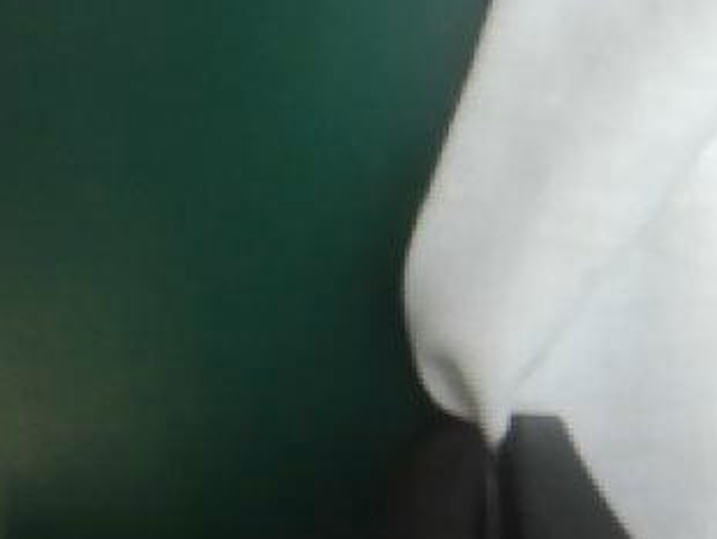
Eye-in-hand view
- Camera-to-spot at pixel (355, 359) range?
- 12.5 centimetres
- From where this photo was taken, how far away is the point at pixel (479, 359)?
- 11.7 centimetres
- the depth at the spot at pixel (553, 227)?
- 11.8 centimetres
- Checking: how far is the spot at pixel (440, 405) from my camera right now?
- 12.2 centimetres
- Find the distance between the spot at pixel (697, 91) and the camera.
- 11.7 centimetres
